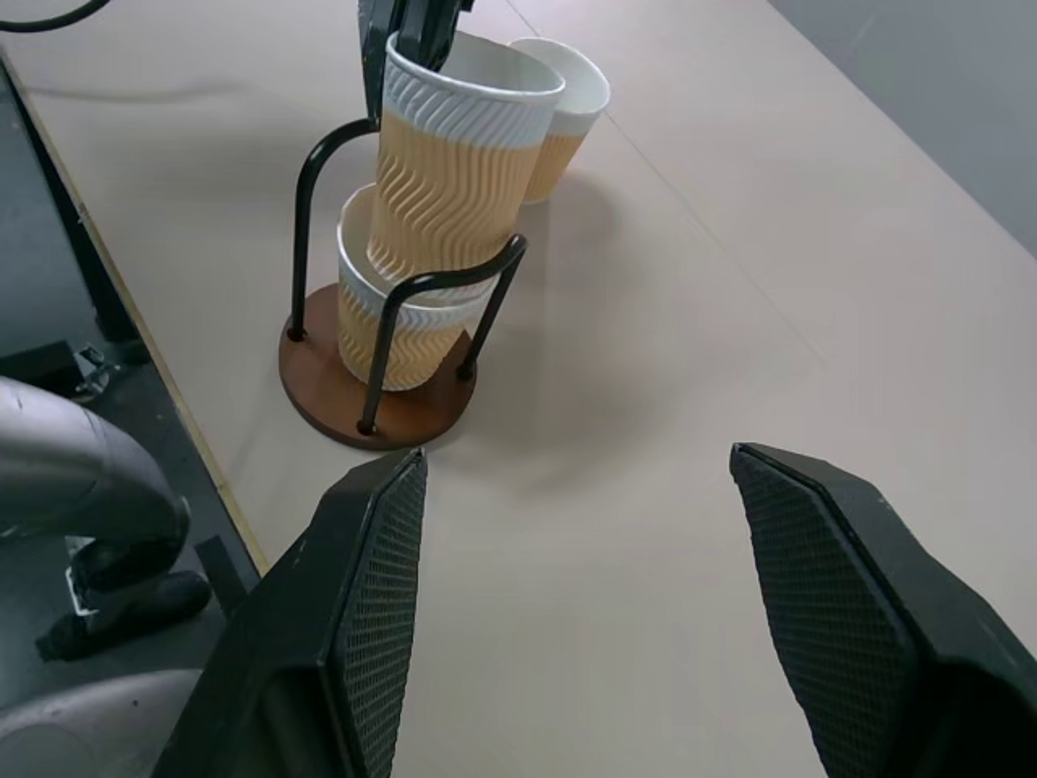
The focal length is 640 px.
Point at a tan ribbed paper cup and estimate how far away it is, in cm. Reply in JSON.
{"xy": [462, 125], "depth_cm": 20.8}
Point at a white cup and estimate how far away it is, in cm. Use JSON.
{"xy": [430, 323], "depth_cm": 28.1}
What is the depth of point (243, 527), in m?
0.29
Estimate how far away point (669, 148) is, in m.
0.57
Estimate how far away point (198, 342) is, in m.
0.33
